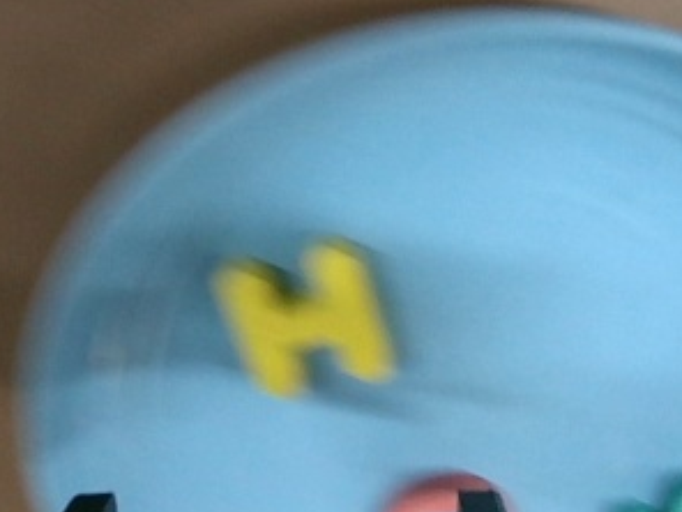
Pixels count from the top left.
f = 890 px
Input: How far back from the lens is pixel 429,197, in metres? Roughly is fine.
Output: 0.18 m
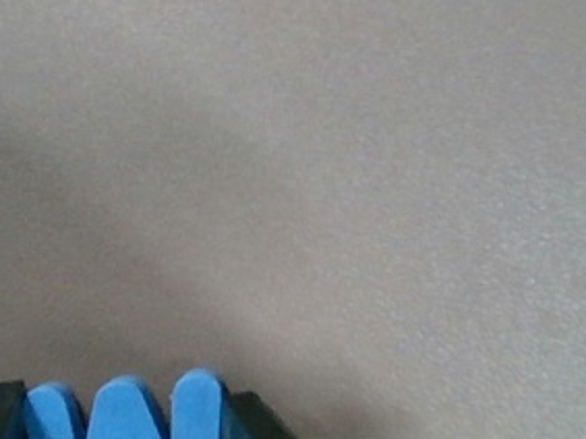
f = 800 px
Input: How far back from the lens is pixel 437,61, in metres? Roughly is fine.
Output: 0.16 m
